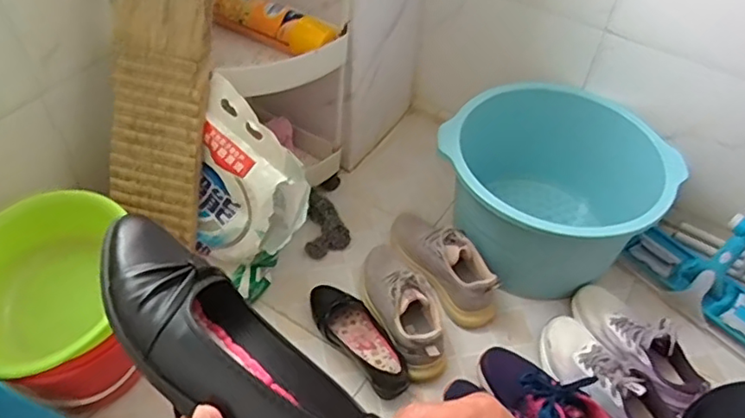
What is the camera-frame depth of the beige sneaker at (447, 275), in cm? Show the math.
Edge pixels: (403, 212), (489, 322)
Actual span across the view ~ 24.4 cm
Span in the image = sqrt((489 - 403)**2 + (322 - 212)**2) = 140 px
Focal length ~ 600 px
Depth = focal length * actual span / span in the image = 600 * 24.4 / 140 = 104.6 cm
